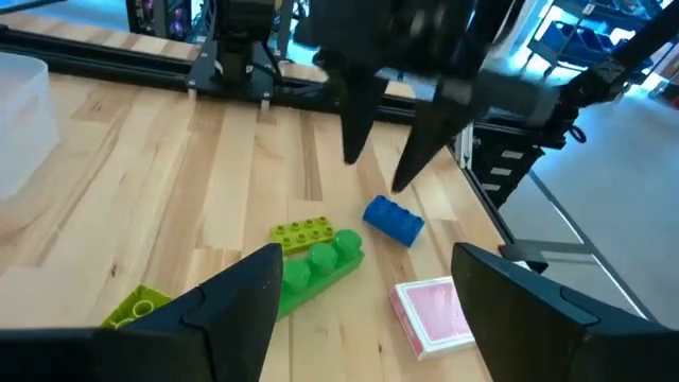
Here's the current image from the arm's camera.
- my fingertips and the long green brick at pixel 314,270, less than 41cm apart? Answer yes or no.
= Yes
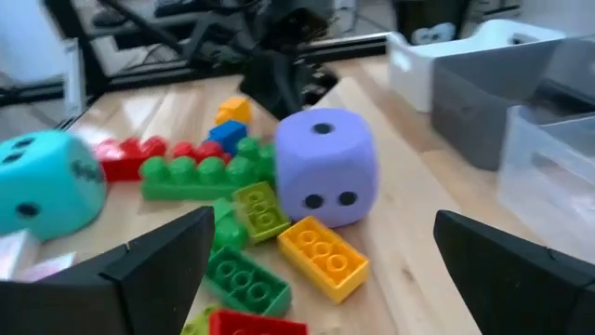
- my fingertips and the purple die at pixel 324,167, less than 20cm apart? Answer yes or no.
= Yes
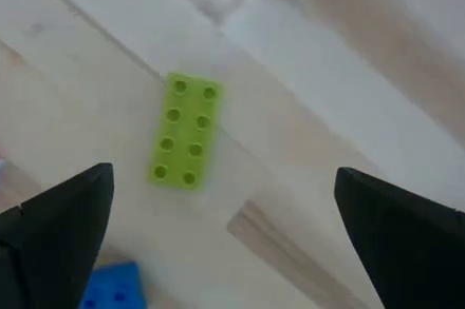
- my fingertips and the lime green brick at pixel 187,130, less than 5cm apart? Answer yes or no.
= No
